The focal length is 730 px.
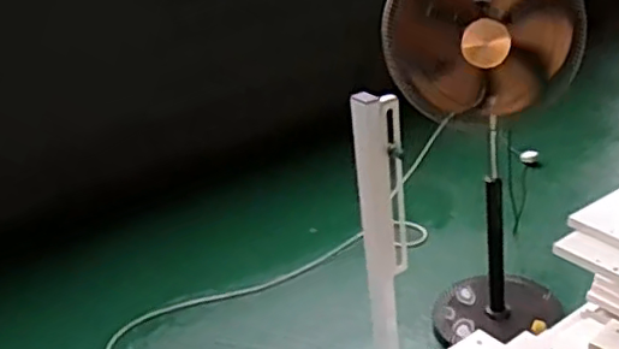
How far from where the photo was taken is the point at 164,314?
98.73 inches

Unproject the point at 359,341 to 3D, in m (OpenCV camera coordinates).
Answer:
(0.152, 0.501, 2.187)

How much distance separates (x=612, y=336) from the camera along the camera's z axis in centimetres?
109.9

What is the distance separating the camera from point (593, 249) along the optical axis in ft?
3.600

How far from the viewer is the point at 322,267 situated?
2.546 metres

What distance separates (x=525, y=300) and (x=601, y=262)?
1437mm

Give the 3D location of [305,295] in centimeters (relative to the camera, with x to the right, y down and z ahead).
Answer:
(-0.9, 39.9, 242.9)

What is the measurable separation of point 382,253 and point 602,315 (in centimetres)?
42.5

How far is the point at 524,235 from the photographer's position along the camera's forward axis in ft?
9.271

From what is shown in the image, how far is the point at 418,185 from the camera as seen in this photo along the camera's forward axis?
108.93 inches

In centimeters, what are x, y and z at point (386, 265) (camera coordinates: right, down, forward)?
(15.1, 17.8, 142.7)

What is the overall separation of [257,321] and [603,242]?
150.6 centimetres

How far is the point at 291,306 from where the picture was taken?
2.413m

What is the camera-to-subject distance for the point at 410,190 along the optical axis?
276.3 cm

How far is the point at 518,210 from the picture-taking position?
2.785m
